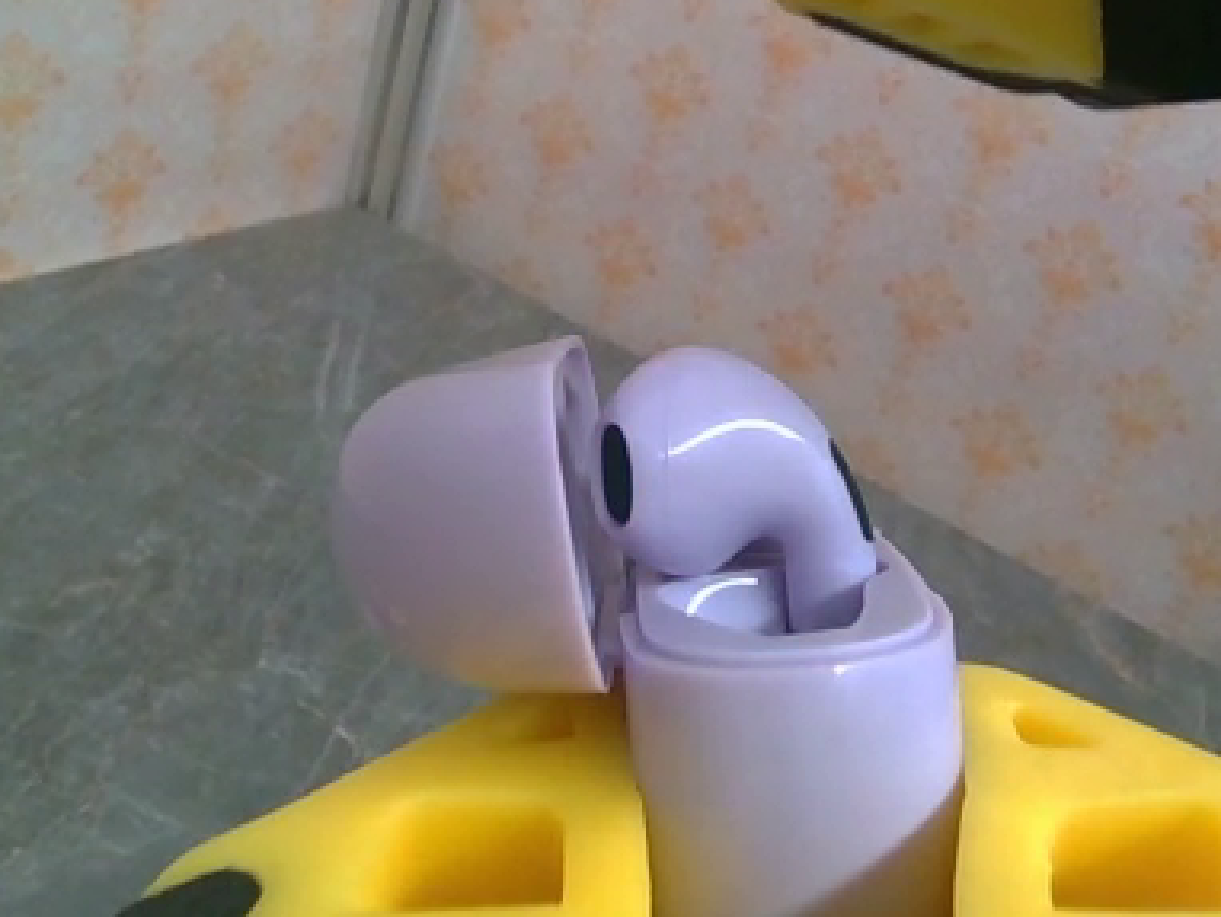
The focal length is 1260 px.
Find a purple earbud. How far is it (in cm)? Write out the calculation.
Position in the image: (717, 461)
Endpoints: (601, 423), (871, 540)
Size in the image = √((871 − 601)² + (540 − 423)²) = 294 px
Actual size ≈ 2.1 cm
Distance from the camera = focal length × actual size / size in the image = 1260 × 2.1 / 294 = 9.0 cm
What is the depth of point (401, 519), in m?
0.079
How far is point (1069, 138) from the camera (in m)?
0.718
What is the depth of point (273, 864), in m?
0.071
